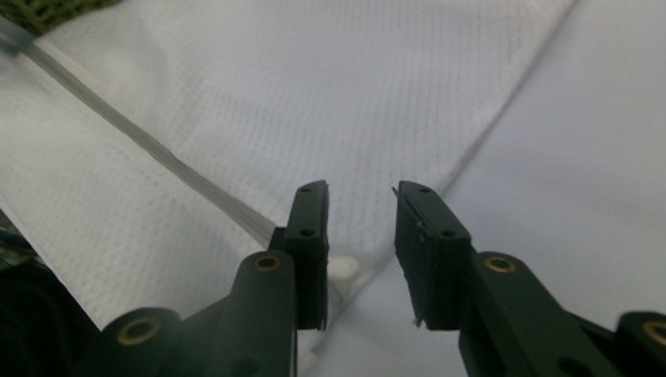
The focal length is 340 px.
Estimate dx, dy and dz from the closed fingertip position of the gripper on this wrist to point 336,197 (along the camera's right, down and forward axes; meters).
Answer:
(-0.006, -0.002, 0.073)

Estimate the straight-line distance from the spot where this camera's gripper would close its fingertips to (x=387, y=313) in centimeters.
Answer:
6.2

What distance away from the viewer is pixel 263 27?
285mm

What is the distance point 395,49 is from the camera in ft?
0.804

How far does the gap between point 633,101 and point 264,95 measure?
224mm

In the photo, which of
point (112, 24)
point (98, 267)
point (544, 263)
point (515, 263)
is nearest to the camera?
point (515, 263)

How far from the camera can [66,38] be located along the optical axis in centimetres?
31.8

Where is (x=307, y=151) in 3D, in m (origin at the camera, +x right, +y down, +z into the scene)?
(-0.015, -0.022, 0.206)

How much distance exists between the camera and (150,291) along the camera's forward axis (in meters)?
0.170

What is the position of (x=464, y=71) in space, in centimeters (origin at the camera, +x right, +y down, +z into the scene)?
(8.6, -7.6, 22.3)

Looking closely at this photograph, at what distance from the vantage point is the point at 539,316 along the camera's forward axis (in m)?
0.054

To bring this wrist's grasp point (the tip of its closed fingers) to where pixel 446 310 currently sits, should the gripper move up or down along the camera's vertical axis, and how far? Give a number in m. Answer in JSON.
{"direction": "down", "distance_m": 0.020}

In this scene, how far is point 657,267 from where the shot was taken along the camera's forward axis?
14.6 cm

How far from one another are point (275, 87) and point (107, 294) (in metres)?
0.162

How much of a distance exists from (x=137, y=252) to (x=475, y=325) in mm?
178

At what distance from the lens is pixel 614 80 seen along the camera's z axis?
0.661 ft

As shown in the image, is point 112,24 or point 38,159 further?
point 112,24

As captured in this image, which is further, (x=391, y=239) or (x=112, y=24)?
(x=112, y=24)

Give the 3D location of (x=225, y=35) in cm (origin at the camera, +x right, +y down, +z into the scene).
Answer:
(-9.0, -12.9, 28.6)

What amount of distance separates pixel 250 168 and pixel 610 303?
0.186 m

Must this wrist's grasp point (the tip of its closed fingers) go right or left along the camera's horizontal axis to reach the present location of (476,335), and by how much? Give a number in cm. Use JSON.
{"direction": "right", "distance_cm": 1.9}

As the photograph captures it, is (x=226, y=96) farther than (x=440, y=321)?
Yes

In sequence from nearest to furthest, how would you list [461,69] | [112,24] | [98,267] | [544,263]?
[544,263]
[98,267]
[461,69]
[112,24]

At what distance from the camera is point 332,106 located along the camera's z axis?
0.733ft

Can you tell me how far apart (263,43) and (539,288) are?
0.876ft

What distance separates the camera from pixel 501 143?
19.0 cm

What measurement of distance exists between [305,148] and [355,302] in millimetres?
96
